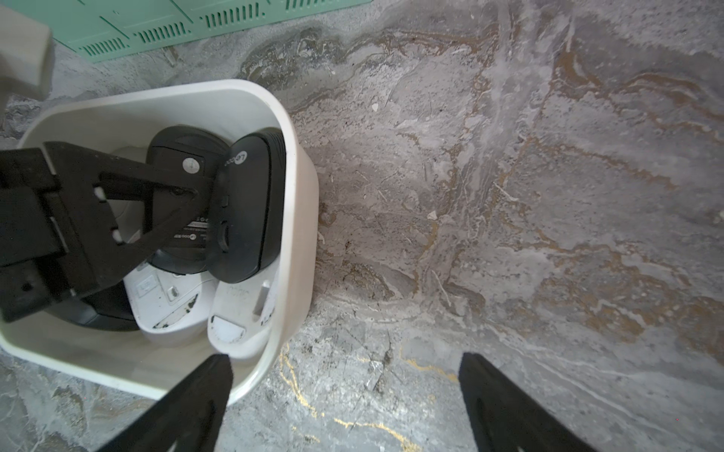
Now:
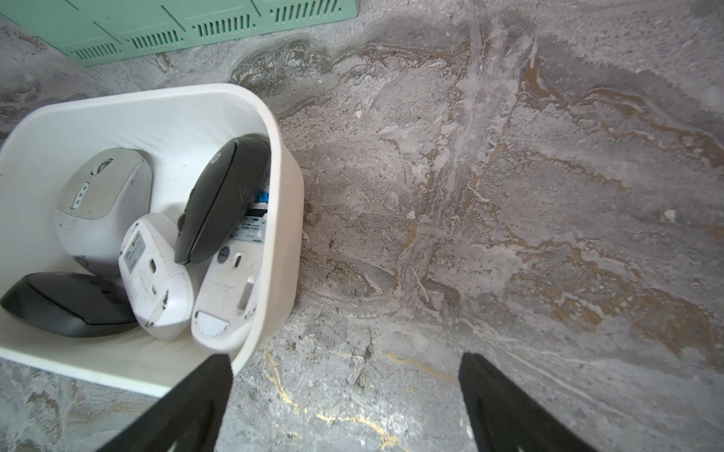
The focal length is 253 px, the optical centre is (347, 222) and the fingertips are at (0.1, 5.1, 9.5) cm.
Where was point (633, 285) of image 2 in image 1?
[680, 293]
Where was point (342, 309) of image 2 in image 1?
[359, 313]
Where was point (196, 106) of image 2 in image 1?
[206, 104]
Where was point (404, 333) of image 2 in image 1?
[425, 338]
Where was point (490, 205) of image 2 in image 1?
[519, 204]
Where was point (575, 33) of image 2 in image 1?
[619, 11]
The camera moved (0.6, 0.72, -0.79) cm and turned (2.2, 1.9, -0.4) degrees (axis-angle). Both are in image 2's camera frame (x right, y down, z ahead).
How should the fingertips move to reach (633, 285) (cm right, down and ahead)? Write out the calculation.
Same point in image 1: (680, 293)
Lens distortion: small
Without the rotation = (680, 293) rotated by (-2.2, -1.9, 0.4) degrees = (661, 303)
Parallax in x = 661 - 633 = 28 px
Pixels from centre = 661 - 347 = 314 px
Depth = (focal length · move right - pixels from centre · move ahead) / parallax = (253 · 0.6 - 314 · (-0.79)) / 28 = (151.8 - (-248.06)) / 28 = 399.86 / 28 = 14.3 cm
Right of the camera ≈ 16.2 cm
Down from the camera ≈ 3.3 cm
From the fingertips = (right, down, depth) - fingertips = (16.2, 3.3, 14.3) - (0.1, 5.1, 9.5) = (16.1, -1.8, 4.8) cm
If I closed now, would that point be between the fingertips? no
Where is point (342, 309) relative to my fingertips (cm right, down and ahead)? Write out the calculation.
Same point in image 1: (359, 313)
Lens distortion: small
Without the rotation = (359, 313) rotated by (-2.2, -1.9, 0.4) degrees = (350, 324)
Parallax in y = 324 - 309 = 15 px
Pixels from centre = 324 - 222 = 102 px
Depth = (focal length · move down - pixels from centre · move ahead) / parallax = (253 · 0.72 - 102 · (-0.79)) / 15 = (182.16 - (-80.58)) / 15 = 262.74 / 15 = 17.5 cm
Right of the camera ≈ -0.4 cm
Down from the camera ≈ 5.6 cm
From the fingertips = (right, down, depth) - fingertips = (-0.4, 5.6, 17.5) - (0.1, 5.1, 9.5) = (-0.5, 0.5, 8.0) cm
If I closed now, would that point be between the fingertips? no
